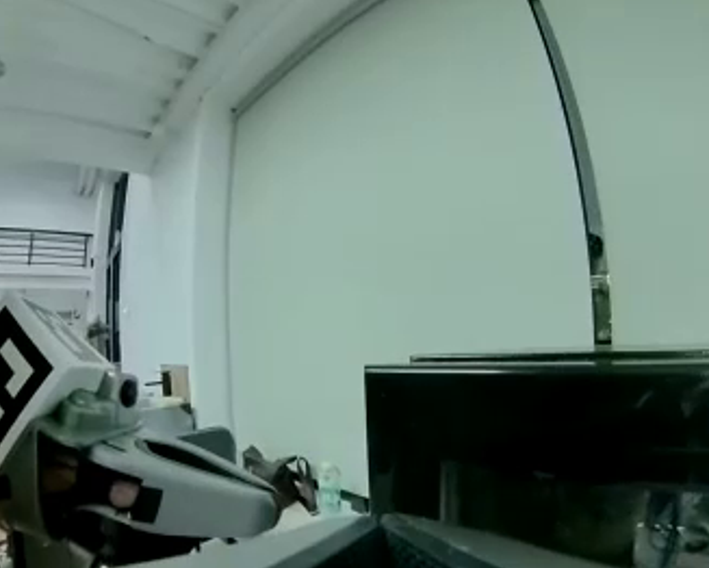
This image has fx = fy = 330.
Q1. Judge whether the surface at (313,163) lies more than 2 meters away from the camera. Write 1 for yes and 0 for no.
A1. 0

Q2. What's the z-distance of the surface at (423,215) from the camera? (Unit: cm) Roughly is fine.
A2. ~99 centimeters

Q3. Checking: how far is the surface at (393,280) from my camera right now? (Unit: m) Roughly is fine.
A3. ~1.03 meters

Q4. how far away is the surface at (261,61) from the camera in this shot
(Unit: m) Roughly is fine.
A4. ~1.69 meters

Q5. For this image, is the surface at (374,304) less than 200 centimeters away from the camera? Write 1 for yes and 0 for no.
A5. 1

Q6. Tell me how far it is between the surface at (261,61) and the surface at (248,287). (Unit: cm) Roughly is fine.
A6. ~125 centimeters

